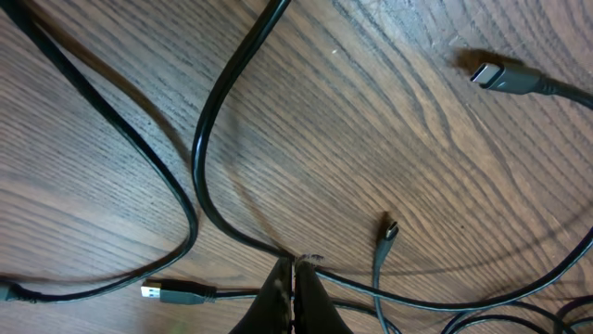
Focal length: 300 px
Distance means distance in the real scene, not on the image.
how far is it point [205, 293] to point [171, 145] About 11.5cm apart.
Need depth of point [329, 70] from the camera. 12.0cm or so.
As seen in the photo, which lies farther from the camera: point [51, 195] or point [498, 245]? I'd go with point [498, 245].
What depth would a depth sensor at the camera report for point [118, 271]? Somewhere near 19.2cm.
I want the one farther from the camera, point [171, 145] or point [205, 293]. Looks like point [205, 293].
